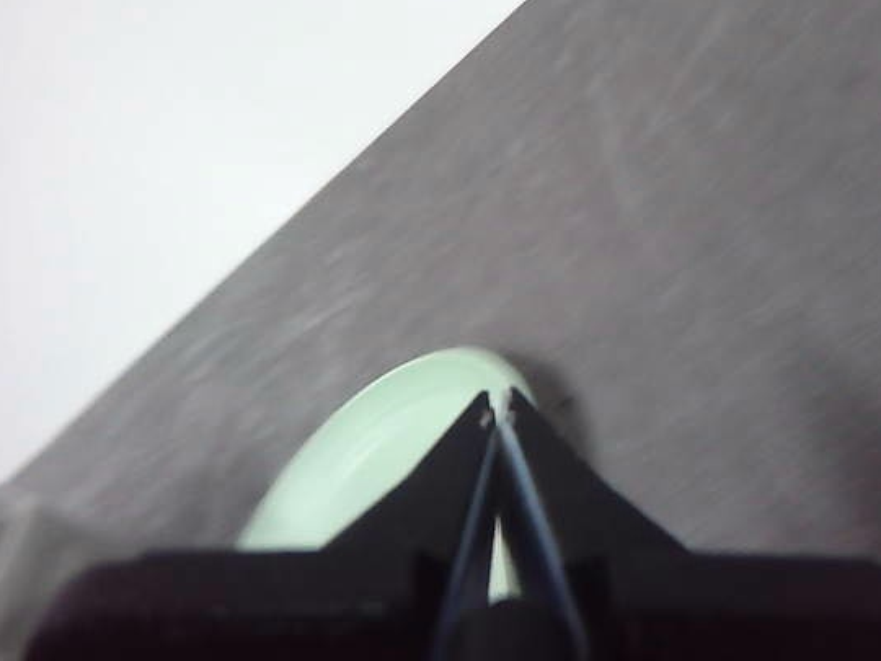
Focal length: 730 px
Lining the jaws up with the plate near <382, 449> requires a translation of 5.9 cm left and 14.9 cm down.
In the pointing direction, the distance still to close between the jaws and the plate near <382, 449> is 19.9 cm.
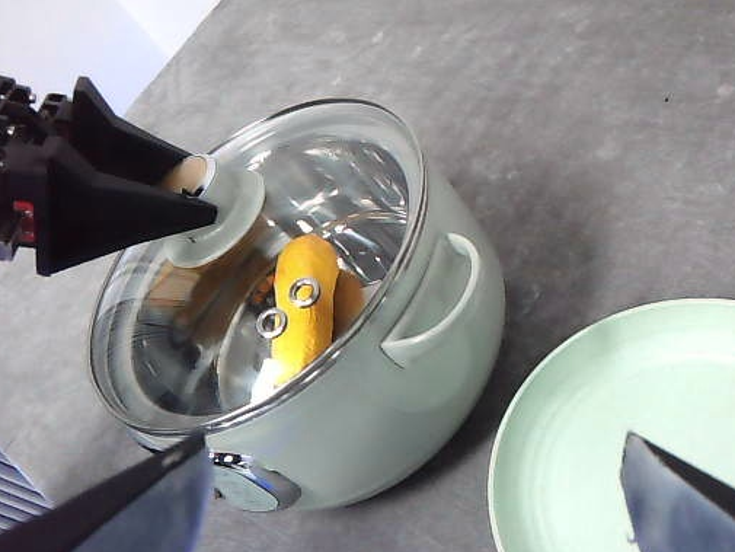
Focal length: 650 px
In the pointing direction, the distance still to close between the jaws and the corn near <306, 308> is 26.4 cm.
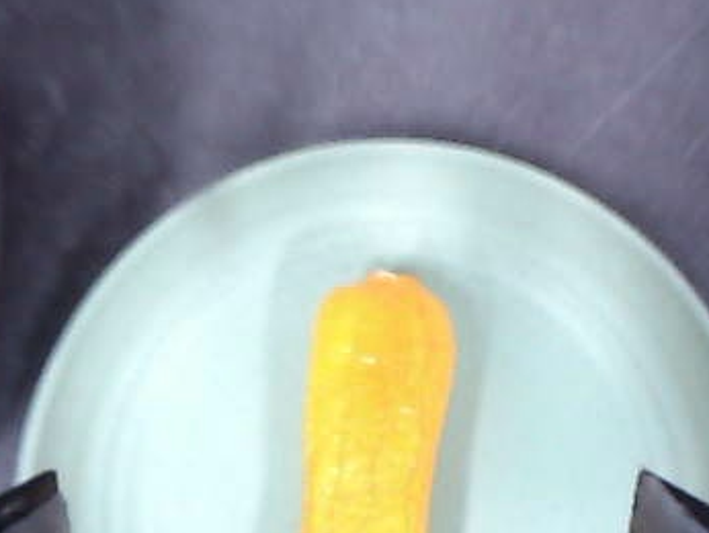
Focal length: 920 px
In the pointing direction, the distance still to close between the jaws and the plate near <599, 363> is 12.7 cm.
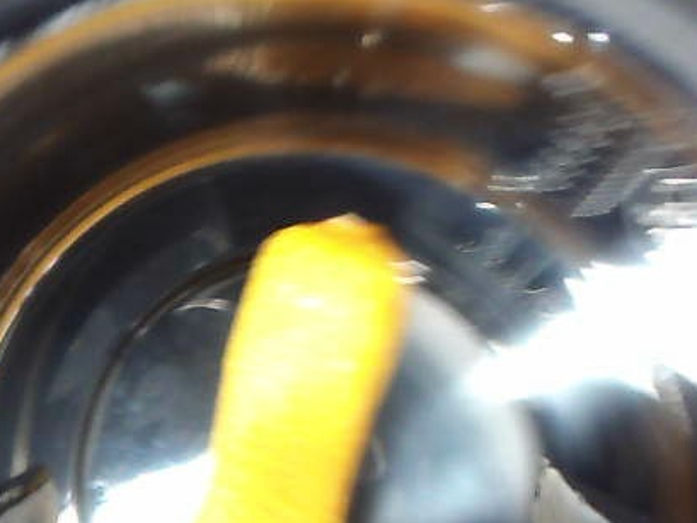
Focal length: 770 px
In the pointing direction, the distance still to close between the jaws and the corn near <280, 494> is 3.3 cm.
